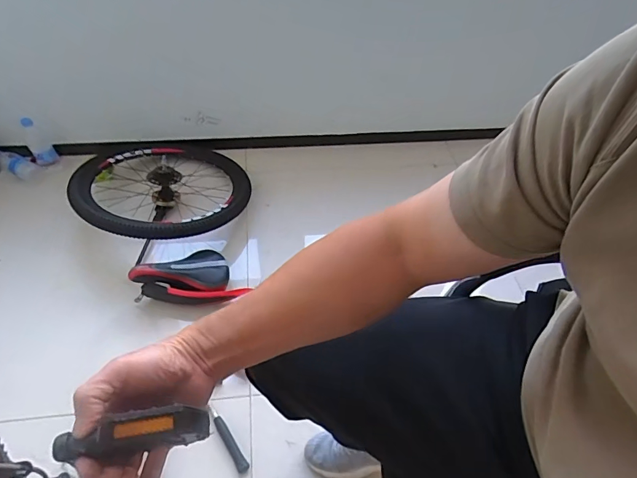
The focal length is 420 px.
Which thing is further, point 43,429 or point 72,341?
point 72,341

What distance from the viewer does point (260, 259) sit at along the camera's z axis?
5.036ft

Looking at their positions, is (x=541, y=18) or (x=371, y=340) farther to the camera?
(x=541, y=18)

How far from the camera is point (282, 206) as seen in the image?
1.48m

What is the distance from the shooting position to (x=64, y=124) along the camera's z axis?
1.33 metres

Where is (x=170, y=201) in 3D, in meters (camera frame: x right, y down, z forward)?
(-0.456, -0.116, 1.290)

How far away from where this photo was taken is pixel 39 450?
886 mm

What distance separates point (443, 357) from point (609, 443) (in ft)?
0.60

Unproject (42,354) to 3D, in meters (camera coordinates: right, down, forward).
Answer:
(-0.695, 0.292, 1.056)

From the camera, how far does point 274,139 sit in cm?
156.3

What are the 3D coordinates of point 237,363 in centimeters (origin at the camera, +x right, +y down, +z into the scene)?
(-8.0, 12.2, 41.2)

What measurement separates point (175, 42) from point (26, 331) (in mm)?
877

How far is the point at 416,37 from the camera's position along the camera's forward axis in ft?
4.44

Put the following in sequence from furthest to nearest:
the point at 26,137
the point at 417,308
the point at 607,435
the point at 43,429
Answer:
the point at 26,137, the point at 43,429, the point at 417,308, the point at 607,435

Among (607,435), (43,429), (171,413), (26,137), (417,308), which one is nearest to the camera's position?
(607,435)

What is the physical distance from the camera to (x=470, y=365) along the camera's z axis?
436 millimetres

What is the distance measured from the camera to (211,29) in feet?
3.91

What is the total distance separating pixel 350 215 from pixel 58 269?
974mm

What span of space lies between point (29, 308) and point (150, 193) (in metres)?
0.44

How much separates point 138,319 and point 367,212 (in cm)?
91.2

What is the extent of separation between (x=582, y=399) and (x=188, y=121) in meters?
1.38

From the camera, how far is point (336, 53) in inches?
56.77

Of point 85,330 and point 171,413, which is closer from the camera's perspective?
point 171,413
